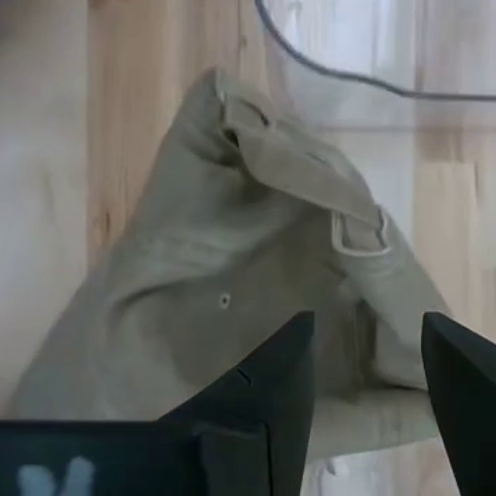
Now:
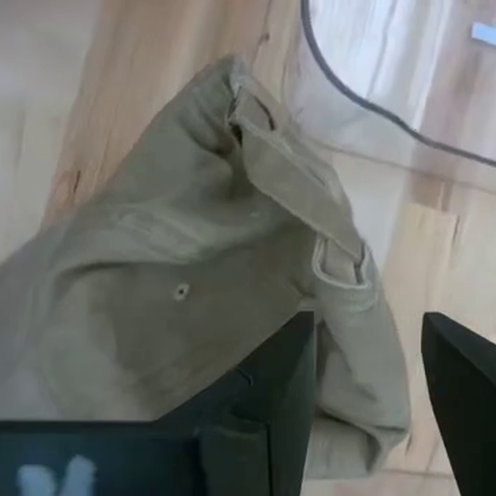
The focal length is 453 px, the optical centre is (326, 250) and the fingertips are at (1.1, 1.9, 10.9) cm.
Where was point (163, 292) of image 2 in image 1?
[207, 304]
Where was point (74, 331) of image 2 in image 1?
[135, 357]
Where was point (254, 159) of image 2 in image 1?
[254, 158]
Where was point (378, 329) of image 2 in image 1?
[413, 290]
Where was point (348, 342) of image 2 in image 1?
[384, 308]
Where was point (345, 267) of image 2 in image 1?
[367, 237]
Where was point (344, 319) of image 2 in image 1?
[375, 287]
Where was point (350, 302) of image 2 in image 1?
[376, 269]
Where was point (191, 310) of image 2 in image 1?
[237, 315]
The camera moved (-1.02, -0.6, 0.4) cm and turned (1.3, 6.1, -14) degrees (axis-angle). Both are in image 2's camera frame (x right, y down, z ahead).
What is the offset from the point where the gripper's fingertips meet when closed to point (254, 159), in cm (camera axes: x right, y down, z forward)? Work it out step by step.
In image 1: (254, 158)
Lens distortion: small
Without the rotation = (254, 158) rotated by (-1.3, -6.1, 14) degrees = (228, 146)
Disparity in x = 228 - 254 = -26 px
Pixels from centre = 228 - 326 = -98 px
Depth = (focal length * move right - pixels from centre * move ahead) / disparity = (453 * (-1.02) - (-98) * 0.4) / (-26) = (-462.06 - (-39.2)) / (-26) = -422.86 / (-26) = 16.3 cm
Right of the camera = (x - centre x) * depth / focal length = (254 - 326) * 16.3 / 453 = -2.6 cm
Down from the camera = (y - centre y) * depth / focal length = (159 - 250) * 16.3 / 453 = -3.3 cm
Offset = (right, down, depth) - fingertips = (-2.6, -3.3, 16.3) - (1.1, 1.9, 10.9) = (-3.7, -5.2, 5.4) cm
Between the fingers? no
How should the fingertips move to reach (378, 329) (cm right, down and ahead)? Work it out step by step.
In image 1: (413, 290)
Lens distortion: small
Without the rotation = (413, 290) rotated by (-1.3, -6.1, 14) degrees = (351, 314)
Disparity in x = 351 - 378 = -27 px
Pixels from centre = 351 - 326 = 25 px
Depth = (focal length * move right - pixels from centre * move ahead) / disparity = (453 * (-1.02) - 25 * 0.4) / (-27) = (-462.06 - 10) / (-27) = -472.06 / (-27) = 17.5 cm
Right of the camera = (x - centre x) * depth / focal length = (378 - 326) * 17.5 / 453 = 2.0 cm
Down from the camera = (y - centre y) * depth / focal length = (329 - 250) * 17.5 / 453 = 3.1 cm
Offset = (right, down, depth) - fingertips = (2.0, 3.1, 17.5) - (1.1, 1.9, 10.9) = (0.9, 1.2, 6.6) cm
Between the fingers? no
